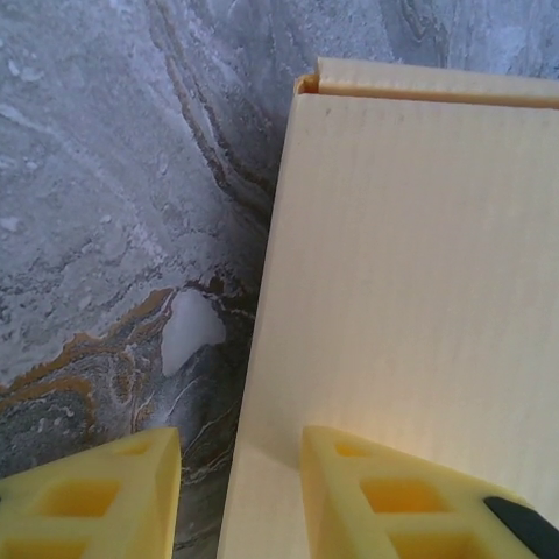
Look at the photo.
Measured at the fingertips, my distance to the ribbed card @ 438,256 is 5.5 cm.
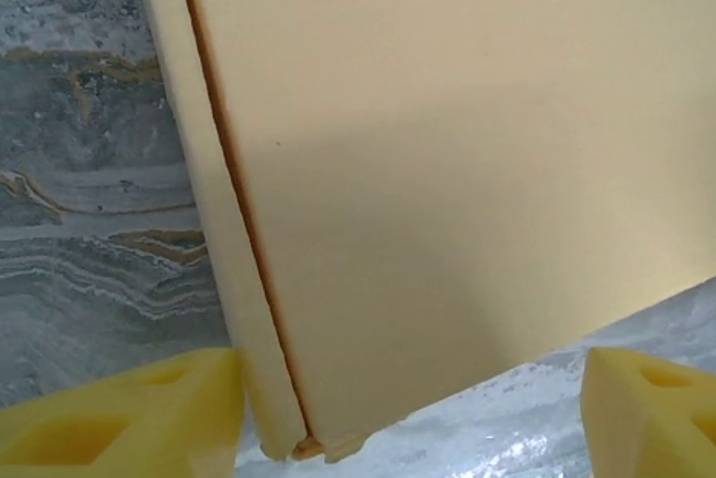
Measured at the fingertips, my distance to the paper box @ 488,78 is 5.5 cm.
